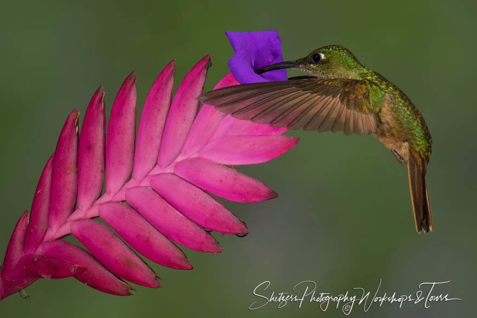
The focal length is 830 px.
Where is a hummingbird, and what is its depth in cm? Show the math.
Pixel: (339, 110)
Edge pixels: (204, 93), (431, 149)
Apparent size = √((431 - 204)² + (149 - 93)²) = 234 px
Physical size ≈ 9.5 cm
Distance = focal length · physical size / apparent size = 830 · 9.5 / 234 = 33.7 cm
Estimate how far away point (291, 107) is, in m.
0.320
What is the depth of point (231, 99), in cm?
29.3
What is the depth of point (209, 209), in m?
0.290
